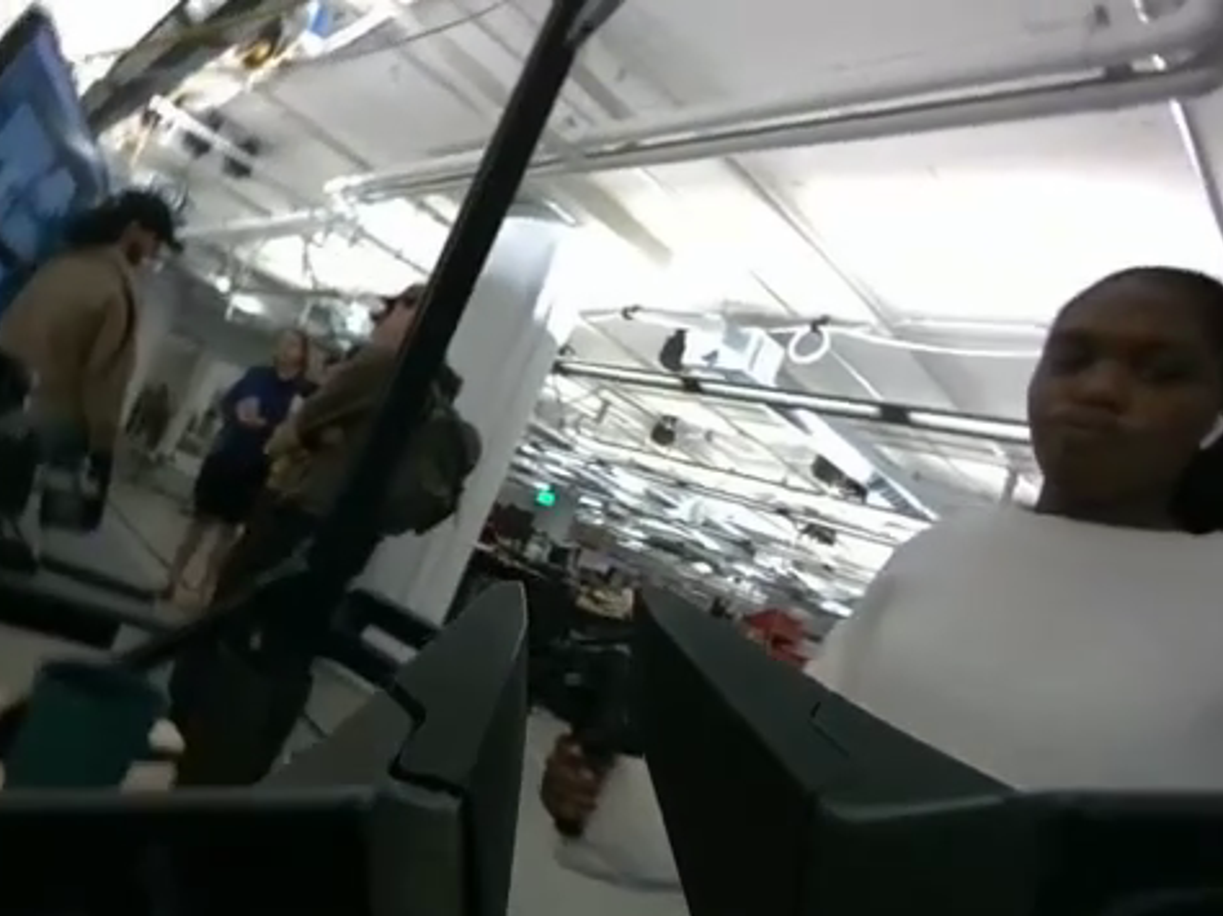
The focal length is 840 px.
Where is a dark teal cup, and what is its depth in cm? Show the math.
Position in the image: (94, 705)
Edge pixels: (24, 725), (153, 725)
Span in the image = 153 - 24 = 129 px
Real span ≈ 7.3 cm
Depth = focal length * real span / span in the image = 840 * 7.3 / 129 = 47.5 cm
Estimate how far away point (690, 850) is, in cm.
8.0
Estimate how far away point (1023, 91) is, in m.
2.233
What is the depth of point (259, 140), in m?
4.867
